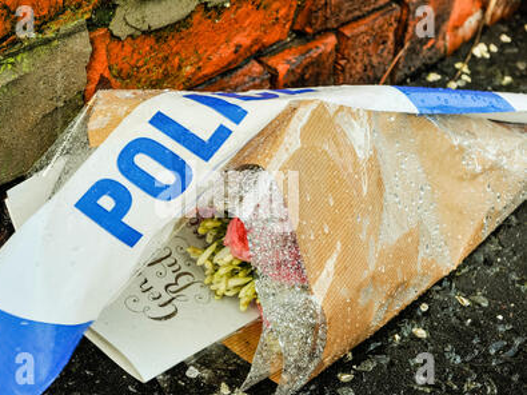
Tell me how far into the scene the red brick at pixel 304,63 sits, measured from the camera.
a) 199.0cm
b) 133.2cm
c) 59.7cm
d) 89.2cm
b
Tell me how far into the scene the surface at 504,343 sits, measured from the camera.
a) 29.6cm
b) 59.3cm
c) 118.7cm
c
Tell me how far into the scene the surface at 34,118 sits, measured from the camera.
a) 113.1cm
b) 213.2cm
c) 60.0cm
a
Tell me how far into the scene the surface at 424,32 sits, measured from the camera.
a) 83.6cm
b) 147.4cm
b
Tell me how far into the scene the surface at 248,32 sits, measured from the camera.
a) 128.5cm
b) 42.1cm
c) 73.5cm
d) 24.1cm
a
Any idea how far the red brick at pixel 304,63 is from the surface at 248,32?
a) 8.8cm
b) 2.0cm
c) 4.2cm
a
